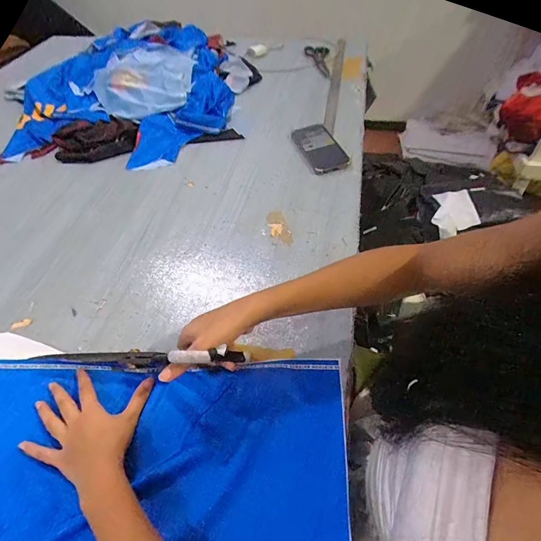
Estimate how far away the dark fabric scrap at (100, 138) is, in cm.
82.8
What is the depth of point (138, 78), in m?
0.876
